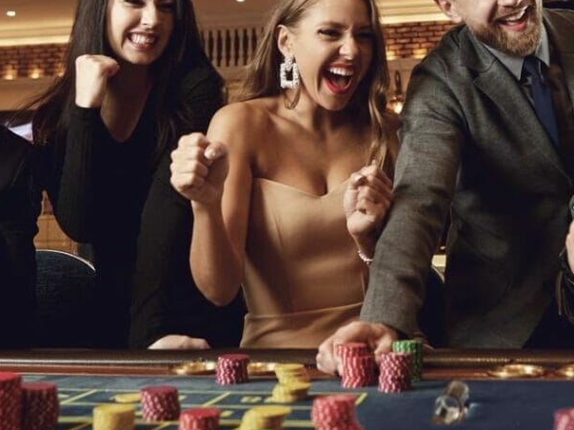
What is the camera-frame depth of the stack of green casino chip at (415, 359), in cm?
142.9
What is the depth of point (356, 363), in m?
1.38
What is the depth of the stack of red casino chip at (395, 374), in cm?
132.3
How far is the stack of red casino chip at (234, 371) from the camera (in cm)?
143.4
